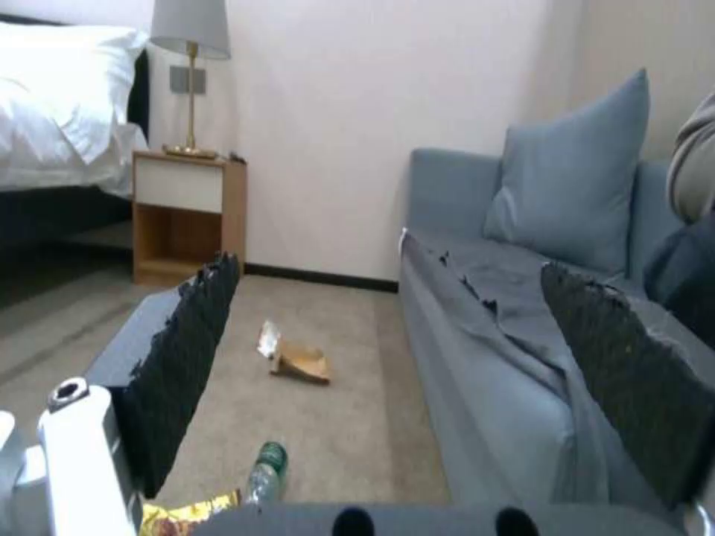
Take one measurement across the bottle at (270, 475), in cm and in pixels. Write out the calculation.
True span ≈ 6.5 cm
Opposite edges: (251, 470), (284, 479)
Span in pixels = √((284 − 251)² + (479 − 470)²) = 34 px
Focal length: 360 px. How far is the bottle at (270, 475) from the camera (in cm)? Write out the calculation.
Depth = focal length × true span / span in pixels = 360 × 6.5 / 34 = 68.8 cm
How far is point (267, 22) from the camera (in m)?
1.769
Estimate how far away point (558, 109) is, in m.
1.814
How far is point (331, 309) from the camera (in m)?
1.622
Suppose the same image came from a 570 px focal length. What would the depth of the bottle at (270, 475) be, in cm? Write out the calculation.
Depth = focal length × true span / span in pixels = 570 × 6.5 / 34 = 109.0 cm
